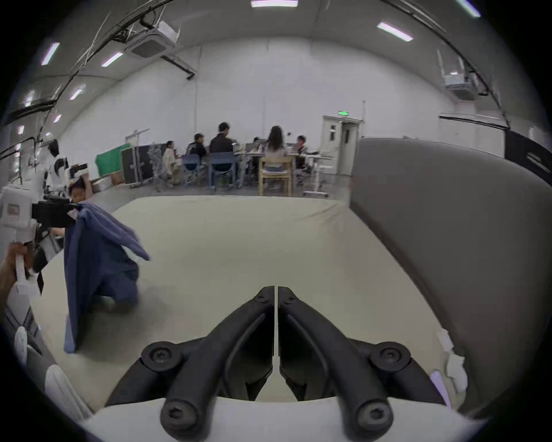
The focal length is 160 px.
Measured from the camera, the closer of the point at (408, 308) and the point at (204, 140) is the point at (408, 308).
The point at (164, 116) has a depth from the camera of 4.667 metres.
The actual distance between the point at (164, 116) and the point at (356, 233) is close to 7.558 metres.
